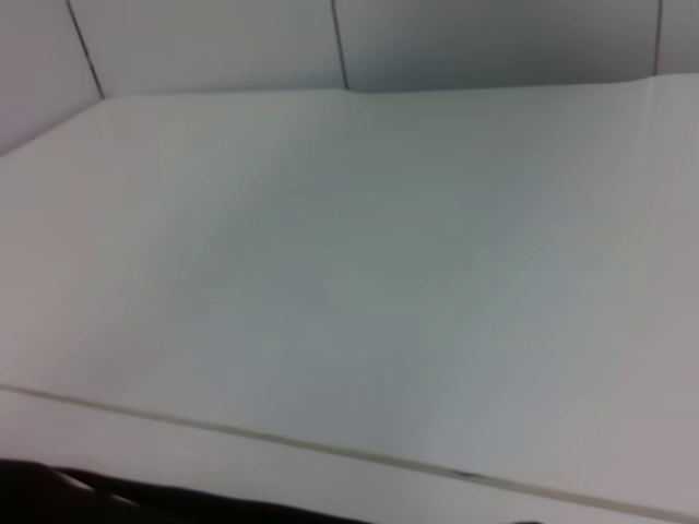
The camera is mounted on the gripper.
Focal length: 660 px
Q1. Next: the spot at pixel x=471, y=452 or the spot at pixel x=478, y=255, which is closer to the camera?
Options: the spot at pixel x=471, y=452 | the spot at pixel x=478, y=255
A1. the spot at pixel x=471, y=452

Q2. Next: the spot at pixel x=659, y=352 or the spot at pixel x=497, y=147, which is closer to the camera?
Options: the spot at pixel x=659, y=352 | the spot at pixel x=497, y=147
A2. the spot at pixel x=659, y=352

Q3. Next: the black shirt at pixel x=66, y=489 or the spot at pixel x=270, y=349, which is closer to the camera?
Options: the black shirt at pixel x=66, y=489 | the spot at pixel x=270, y=349
A3. the black shirt at pixel x=66, y=489

Q4. Next: the spot at pixel x=198, y=397 or the spot at pixel x=426, y=437, which is closer to the camera?
Options: the spot at pixel x=426, y=437 | the spot at pixel x=198, y=397
A4. the spot at pixel x=426, y=437

Q5. Roughly how far is the black shirt at pixel x=66, y=489 from the spot at pixel x=198, y=397 in the actual scene?
Options: 5.3 inches | 3.4 inches
A5. 3.4 inches

